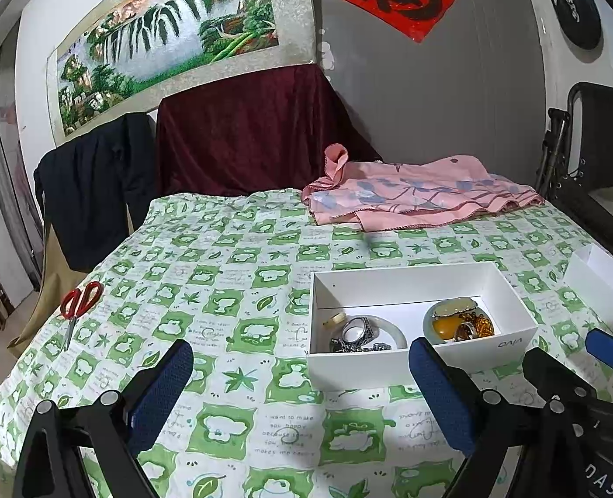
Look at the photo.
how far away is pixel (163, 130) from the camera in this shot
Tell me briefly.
Measured from the camera, pixel (163, 130) is 55.5 centimeters away.

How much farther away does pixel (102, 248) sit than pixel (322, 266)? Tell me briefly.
From the viewpoint, pixel (102, 248) is farther than pixel (322, 266) by approximately 38.3 centimeters.

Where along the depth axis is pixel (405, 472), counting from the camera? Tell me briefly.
Pixel (405, 472) lies at roughly 11.4 centimeters from the camera.

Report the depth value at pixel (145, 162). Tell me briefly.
Along the camera's viewing axis, pixel (145, 162) is 68.8 centimeters out.

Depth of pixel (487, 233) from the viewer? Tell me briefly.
The camera sees pixel (487, 233) at a depth of 35.3 centimeters.

